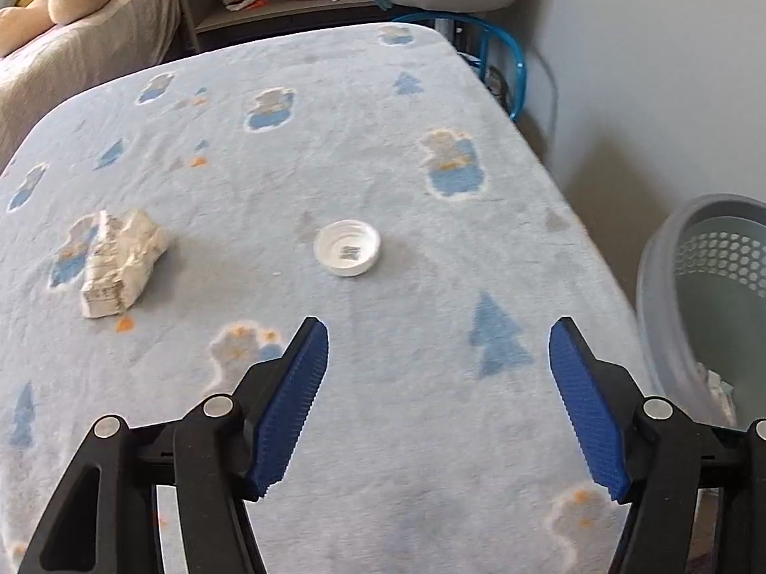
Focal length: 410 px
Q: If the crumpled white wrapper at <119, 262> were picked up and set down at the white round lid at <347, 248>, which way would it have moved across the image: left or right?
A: Right
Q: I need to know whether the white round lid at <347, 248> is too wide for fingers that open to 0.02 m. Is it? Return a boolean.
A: True
